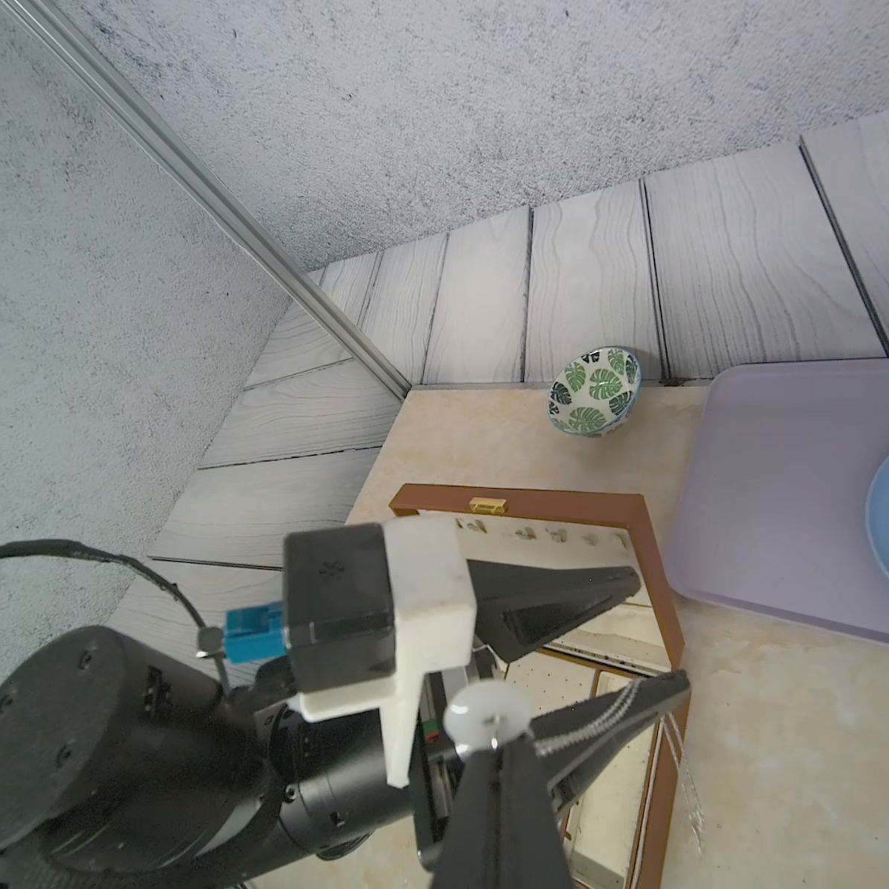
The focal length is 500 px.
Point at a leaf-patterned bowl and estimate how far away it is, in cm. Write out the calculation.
Pixel: (600, 381)
Opposite edges: (560, 372), (630, 408)
Size in pixels = √((630 - 560)² + (408 - 372)²) = 79 px
Actual size ≈ 10.4 cm
Depth = focal length · actual size / size in pixels = 500 · 10.4 / 79 = 65.8 cm
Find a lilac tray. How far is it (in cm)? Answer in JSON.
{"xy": [798, 433], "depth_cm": 51.4}
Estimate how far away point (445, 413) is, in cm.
83.4
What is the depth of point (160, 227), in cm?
67.1
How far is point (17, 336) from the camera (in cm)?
57.2
